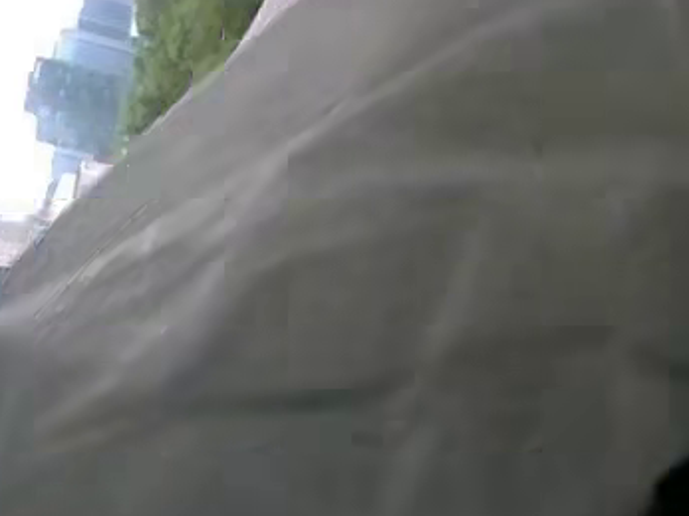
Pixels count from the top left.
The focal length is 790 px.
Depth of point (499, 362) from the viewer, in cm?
Approximately 6.7 cm.
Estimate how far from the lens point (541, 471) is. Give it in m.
Roughly 0.062 m.
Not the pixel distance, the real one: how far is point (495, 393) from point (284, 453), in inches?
About 0.7 in, straight-line.
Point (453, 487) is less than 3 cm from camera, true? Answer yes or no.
No
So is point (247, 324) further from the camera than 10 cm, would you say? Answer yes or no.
No
